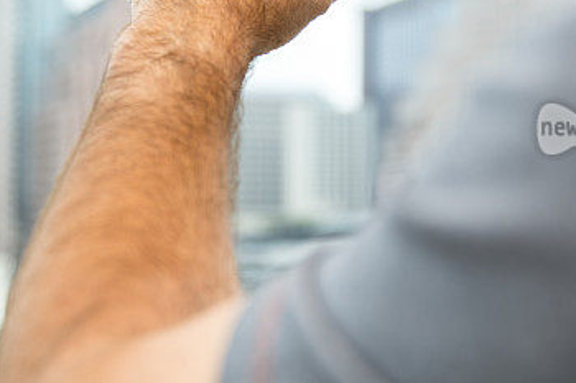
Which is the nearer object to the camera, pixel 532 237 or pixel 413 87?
pixel 532 237

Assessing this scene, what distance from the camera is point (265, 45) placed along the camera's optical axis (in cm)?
42

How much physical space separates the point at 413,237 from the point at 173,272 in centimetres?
8

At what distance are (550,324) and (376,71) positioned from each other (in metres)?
1.79

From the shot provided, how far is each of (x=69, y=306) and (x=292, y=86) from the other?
2.40 m

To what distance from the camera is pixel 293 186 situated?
269 centimetres

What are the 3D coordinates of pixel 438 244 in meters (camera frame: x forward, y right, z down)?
(0.22, 0.03, 0.01)

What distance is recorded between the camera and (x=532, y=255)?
0.22 metres

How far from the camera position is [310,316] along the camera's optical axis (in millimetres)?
233

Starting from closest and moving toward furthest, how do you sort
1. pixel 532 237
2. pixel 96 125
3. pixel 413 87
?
pixel 532 237, pixel 96 125, pixel 413 87

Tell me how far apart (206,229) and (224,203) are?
1.1 inches

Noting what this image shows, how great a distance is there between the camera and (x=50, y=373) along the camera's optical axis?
0.87 feet

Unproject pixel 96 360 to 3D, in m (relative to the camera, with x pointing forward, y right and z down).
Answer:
(0.26, -0.05, 0.04)

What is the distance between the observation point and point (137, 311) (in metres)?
0.27

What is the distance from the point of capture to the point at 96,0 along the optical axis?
2239mm

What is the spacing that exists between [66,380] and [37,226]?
2.3 inches

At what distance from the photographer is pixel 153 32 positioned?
14.2 inches

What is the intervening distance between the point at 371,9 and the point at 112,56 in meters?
1.69

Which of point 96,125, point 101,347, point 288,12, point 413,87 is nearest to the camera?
point 101,347

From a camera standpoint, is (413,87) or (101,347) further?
(413,87)

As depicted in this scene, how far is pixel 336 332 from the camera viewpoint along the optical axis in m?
0.23

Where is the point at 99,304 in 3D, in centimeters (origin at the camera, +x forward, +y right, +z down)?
(27, -5, 3)

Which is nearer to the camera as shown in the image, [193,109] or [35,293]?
[35,293]
